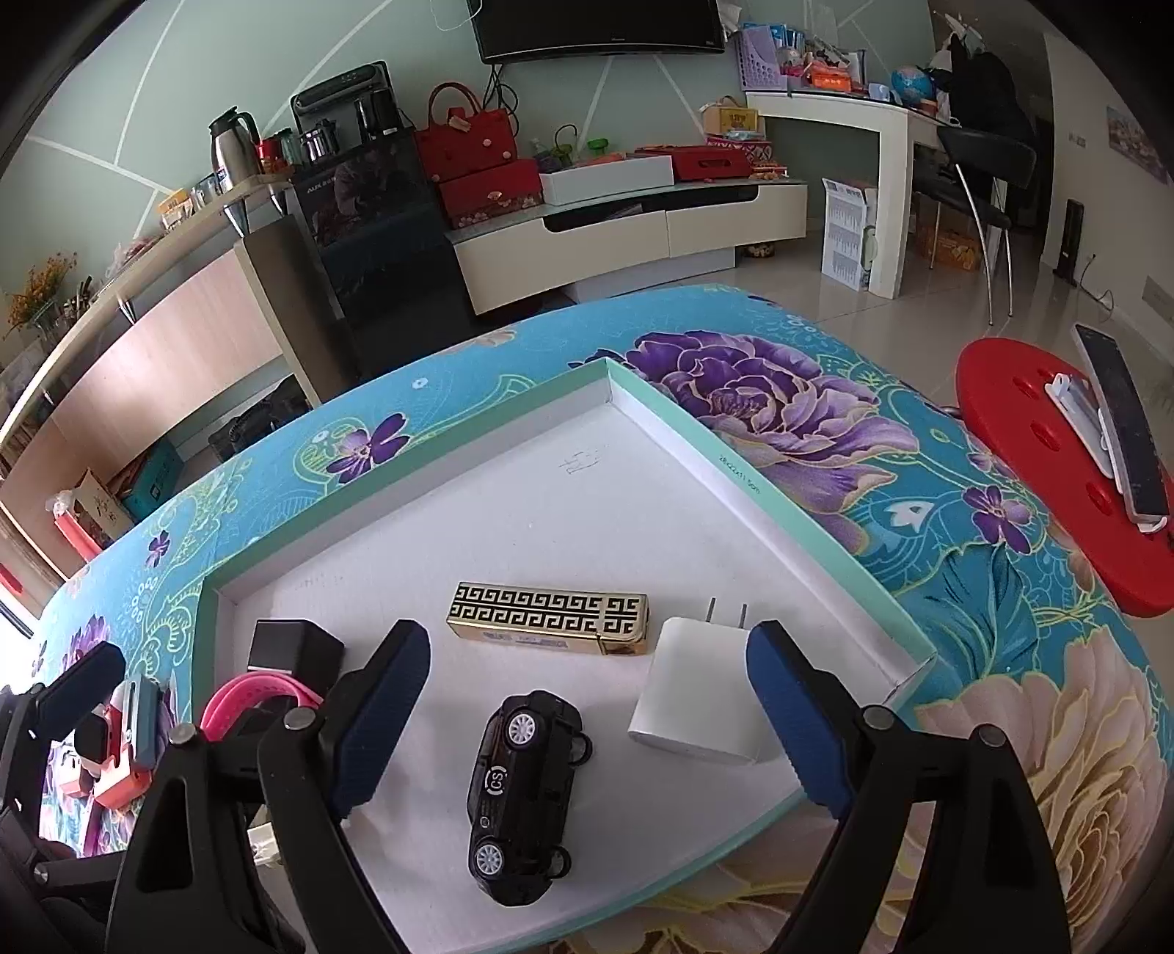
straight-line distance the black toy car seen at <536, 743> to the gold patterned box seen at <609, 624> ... 0.05 m
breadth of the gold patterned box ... 0.02 m
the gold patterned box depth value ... 0.16 m
